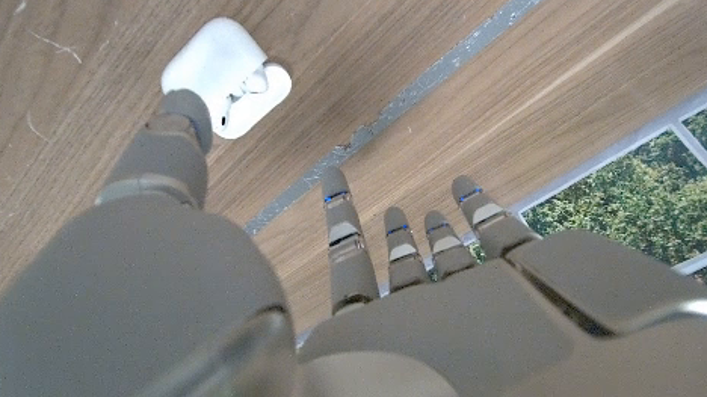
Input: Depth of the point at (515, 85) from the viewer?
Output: 27.8 cm
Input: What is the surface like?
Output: It is a brown wood-grain surface with a grey strip running across it.
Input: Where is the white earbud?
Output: In the open white case
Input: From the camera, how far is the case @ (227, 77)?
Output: 18.2 cm
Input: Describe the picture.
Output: A grey robotic hand reaches over a wood-grain surface where an open white earbud case sits, with a window showing green foliage at the right.
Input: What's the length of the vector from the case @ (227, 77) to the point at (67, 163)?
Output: 13.1 cm
